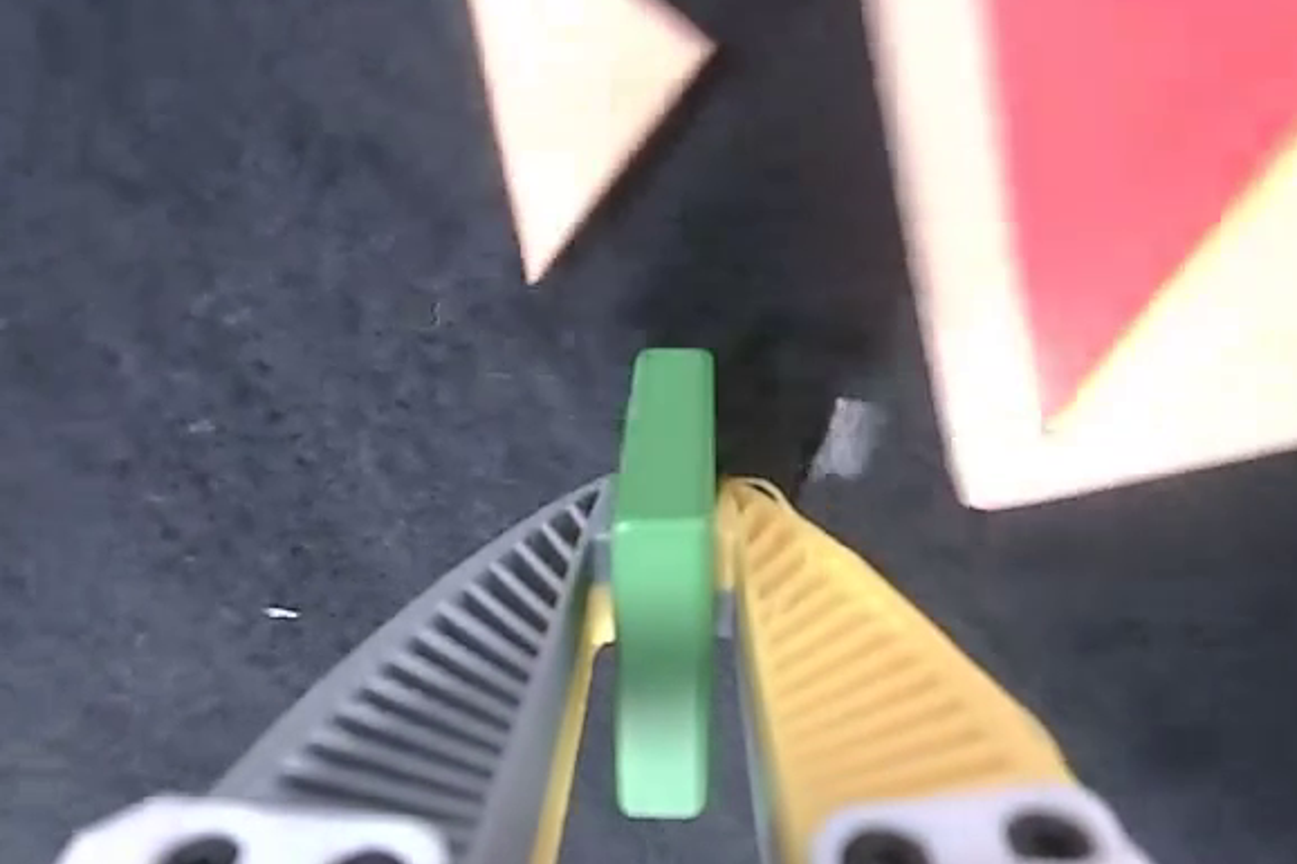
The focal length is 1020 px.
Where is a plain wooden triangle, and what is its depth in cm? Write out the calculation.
Pixel: (566, 52)
Edges: (478, 58), (682, 15)
Size in the image = √((682 − 478)² + (58 − 15)²) = 208 px
True size ≈ 2.4 cm
Distance from the camera = focal length × true size / size in the image = 1020 × 2.4 / 208 = 11.8 cm
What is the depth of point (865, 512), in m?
0.148
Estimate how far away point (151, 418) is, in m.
0.141
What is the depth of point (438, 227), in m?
0.130
